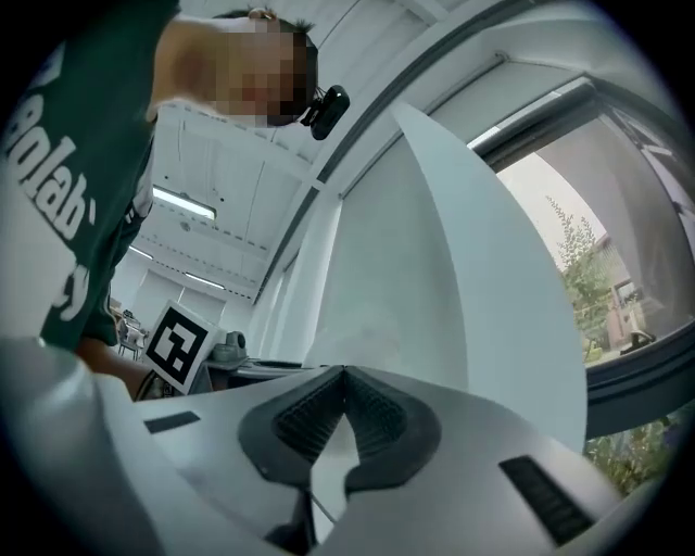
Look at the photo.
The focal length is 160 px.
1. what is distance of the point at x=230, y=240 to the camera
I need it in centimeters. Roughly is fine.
About 235 centimeters.
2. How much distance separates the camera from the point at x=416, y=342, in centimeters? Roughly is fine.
About 37 centimeters.
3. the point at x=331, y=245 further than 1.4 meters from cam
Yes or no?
No.
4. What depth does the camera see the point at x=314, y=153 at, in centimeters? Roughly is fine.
About 131 centimeters.
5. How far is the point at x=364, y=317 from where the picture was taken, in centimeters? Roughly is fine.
About 57 centimeters.
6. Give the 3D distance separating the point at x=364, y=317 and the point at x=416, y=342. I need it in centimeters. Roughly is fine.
About 23 centimeters.
